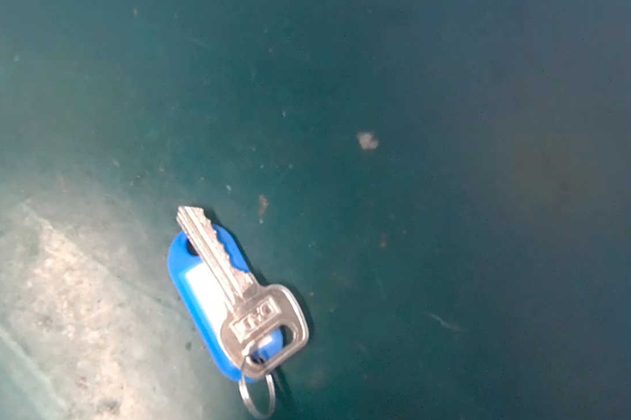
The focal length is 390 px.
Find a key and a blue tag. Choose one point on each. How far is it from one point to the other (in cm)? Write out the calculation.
Key: at (264, 307), depth ≈ 11.7 cm
Blue tag: at (191, 274), depth ≈ 11.9 cm
Gap in the image plane ≈ 2.4 cm
Depth gap = 11.9 − 11.7 = 0.2 cm
Total distance = √(gap in the image plane² + depth gap²) = √(2.4² + 0.2²) = 2.4 cm
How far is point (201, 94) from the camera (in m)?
0.128
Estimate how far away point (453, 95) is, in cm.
12.5
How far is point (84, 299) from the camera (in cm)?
12.3
